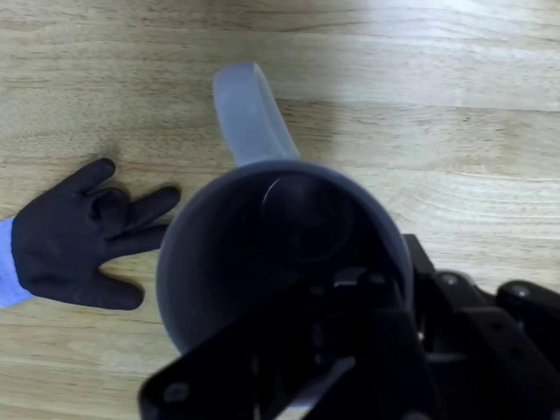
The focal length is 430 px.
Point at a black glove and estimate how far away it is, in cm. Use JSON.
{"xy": [63, 251], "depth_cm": 36.0}
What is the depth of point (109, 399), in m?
0.404
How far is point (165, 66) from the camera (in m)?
0.344
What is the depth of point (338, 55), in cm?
33.5
